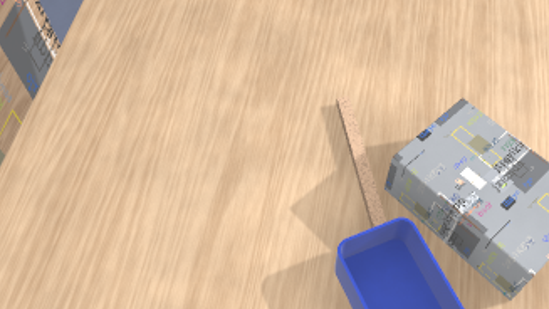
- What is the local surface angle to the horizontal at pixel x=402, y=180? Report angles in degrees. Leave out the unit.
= 90
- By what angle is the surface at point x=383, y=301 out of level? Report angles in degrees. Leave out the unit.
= 0
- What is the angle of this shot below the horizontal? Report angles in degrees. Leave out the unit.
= 58
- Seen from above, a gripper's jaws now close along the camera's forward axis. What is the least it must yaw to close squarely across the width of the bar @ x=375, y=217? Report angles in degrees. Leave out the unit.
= 80
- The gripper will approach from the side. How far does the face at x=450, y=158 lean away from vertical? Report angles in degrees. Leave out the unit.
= 90
